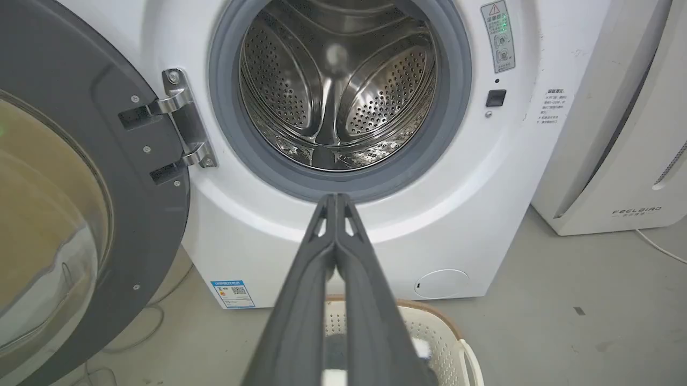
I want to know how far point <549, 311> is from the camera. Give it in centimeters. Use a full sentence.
Point <549, 311> is at a depth of 57.5 centimeters.

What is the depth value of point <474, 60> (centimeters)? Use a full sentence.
Point <474, 60> sits 31.6 centimeters from the camera.

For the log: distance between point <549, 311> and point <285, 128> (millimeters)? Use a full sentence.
Taking depth into account, point <549, 311> and point <285, 128> are 706 millimeters apart.

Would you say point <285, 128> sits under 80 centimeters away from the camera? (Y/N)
Y

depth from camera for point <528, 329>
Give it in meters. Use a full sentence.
From where the picture was taken, point <528, 329> is about 0.548 meters away.

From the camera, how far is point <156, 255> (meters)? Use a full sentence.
In camera coordinates, point <156, 255> has a depth of 0.354 meters.

